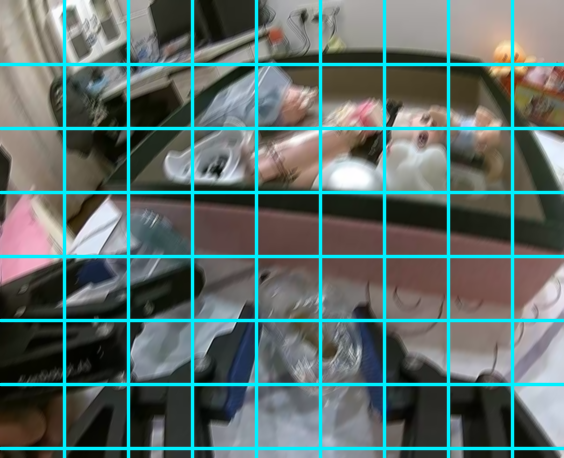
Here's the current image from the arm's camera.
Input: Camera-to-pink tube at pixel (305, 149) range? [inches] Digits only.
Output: 5.7
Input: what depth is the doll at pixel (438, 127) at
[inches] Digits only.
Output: 5.2
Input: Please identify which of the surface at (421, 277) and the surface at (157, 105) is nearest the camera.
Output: surface at (421, 277)
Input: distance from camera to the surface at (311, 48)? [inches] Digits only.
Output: 46.0
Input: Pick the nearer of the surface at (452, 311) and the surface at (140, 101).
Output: surface at (452, 311)
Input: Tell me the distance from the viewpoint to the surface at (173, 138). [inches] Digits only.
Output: 9.1
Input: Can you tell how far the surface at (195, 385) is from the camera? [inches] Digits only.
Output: 2.5
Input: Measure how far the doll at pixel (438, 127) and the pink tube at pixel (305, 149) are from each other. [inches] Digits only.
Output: 3.2
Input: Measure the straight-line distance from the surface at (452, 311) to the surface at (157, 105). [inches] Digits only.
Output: 82.0
